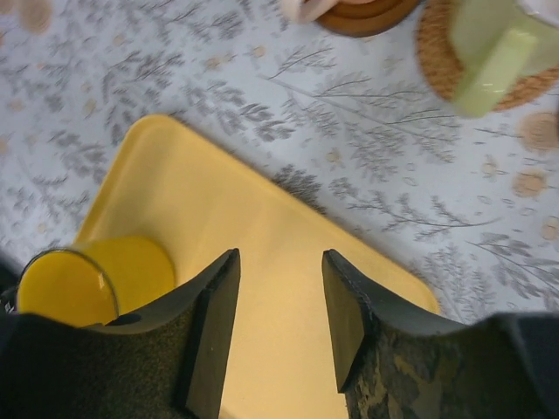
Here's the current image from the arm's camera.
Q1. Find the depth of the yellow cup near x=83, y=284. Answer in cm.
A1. 28.2 centimetres

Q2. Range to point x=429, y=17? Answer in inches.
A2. 9.8 inches

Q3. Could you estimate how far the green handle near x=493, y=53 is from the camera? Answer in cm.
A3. 15.4 centimetres

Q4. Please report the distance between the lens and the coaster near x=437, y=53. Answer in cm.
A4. 24.9 centimetres

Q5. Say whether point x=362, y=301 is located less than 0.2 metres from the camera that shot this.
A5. Yes

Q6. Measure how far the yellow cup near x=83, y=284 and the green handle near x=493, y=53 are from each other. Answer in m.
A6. 0.320 metres

